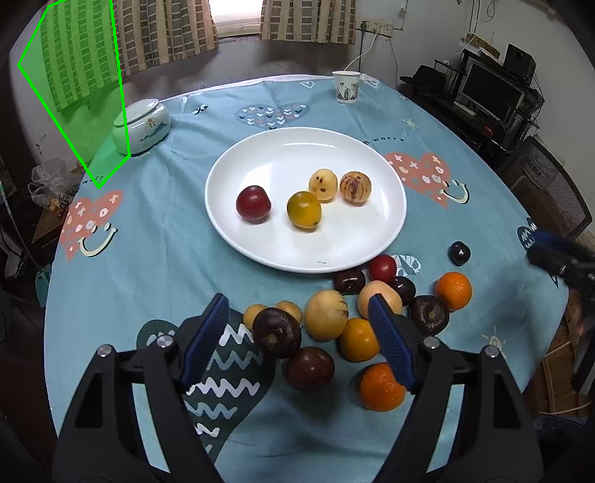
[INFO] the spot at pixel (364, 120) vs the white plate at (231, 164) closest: white plate at (231, 164)
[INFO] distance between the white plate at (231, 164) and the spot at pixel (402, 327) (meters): 0.291
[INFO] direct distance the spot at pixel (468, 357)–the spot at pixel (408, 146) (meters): 0.425
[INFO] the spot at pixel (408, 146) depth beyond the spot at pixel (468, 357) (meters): 0.328
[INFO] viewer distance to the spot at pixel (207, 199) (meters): 0.246
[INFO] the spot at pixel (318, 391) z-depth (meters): 0.167
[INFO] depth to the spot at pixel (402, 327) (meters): 0.084
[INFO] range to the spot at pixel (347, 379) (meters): 0.174
